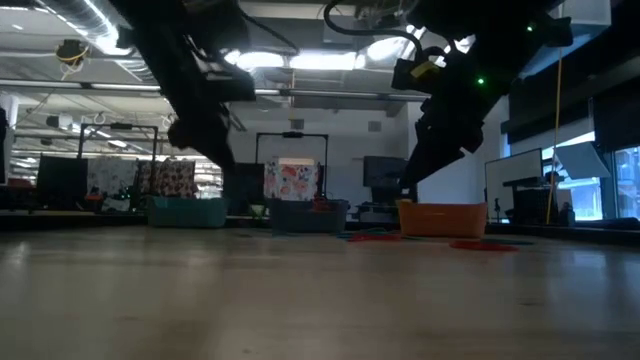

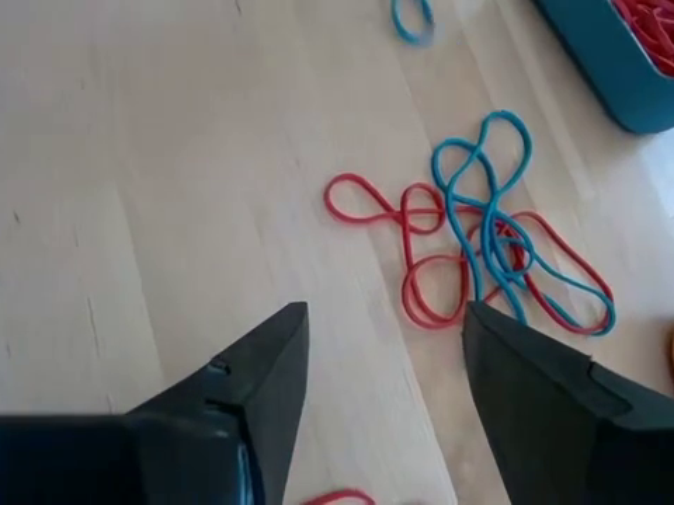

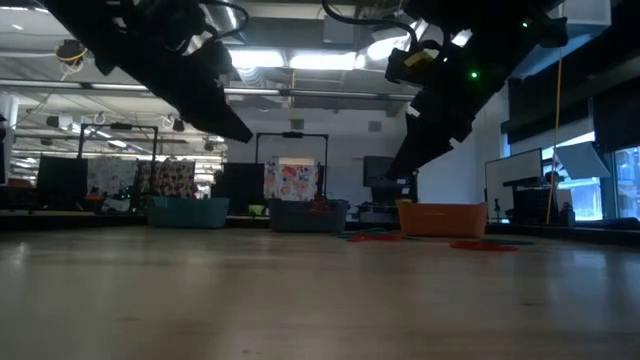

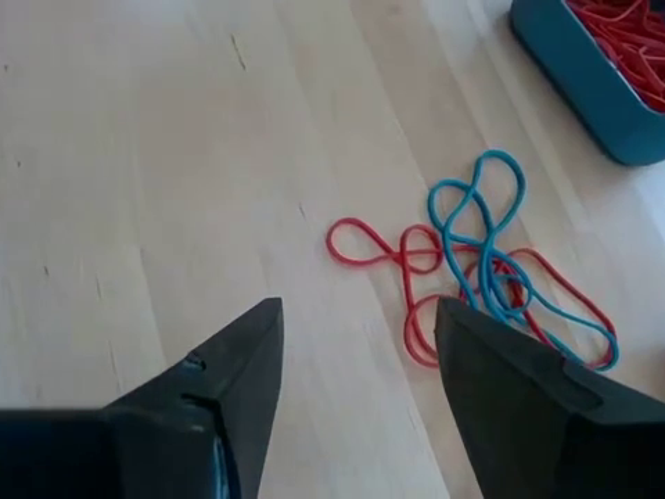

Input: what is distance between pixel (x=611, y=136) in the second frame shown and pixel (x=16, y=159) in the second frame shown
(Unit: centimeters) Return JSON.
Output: {"value_cm": 29.9}
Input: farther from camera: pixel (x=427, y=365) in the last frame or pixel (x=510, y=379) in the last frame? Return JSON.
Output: {"value": "pixel (x=427, y=365) in the last frame"}
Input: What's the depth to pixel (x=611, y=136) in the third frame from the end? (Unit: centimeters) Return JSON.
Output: {"value_cm": 26.6}
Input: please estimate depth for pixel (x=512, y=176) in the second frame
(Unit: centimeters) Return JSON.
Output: {"value_cm": 23.5}
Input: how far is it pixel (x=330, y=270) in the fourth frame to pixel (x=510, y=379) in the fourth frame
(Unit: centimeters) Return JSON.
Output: {"value_cm": 13.1}
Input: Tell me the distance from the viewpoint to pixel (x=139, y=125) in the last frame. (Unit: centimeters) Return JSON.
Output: {"value_cm": 20.0}
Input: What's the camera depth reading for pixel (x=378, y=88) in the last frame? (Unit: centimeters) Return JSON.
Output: {"value_cm": 24.8}
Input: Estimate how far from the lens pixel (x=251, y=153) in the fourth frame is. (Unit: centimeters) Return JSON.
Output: {"value_cm": 21.1}
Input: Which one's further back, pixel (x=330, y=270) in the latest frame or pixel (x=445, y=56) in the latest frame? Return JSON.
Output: {"value": "pixel (x=445, y=56) in the latest frame"}
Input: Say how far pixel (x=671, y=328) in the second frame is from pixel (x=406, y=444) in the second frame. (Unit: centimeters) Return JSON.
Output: {"value_cm": 16.5}
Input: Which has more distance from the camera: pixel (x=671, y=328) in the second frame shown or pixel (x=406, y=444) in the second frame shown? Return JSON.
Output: {"value": "pixel (x=671, y=328) in the second frame shown"}
